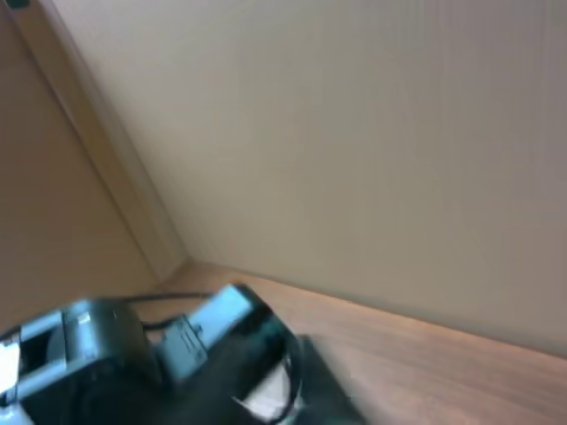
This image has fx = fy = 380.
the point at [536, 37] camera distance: 380 mm.
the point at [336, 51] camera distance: 507 mm.
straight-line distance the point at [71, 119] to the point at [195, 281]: 491 mm.
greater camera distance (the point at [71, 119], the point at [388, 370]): The point at [71, 119].
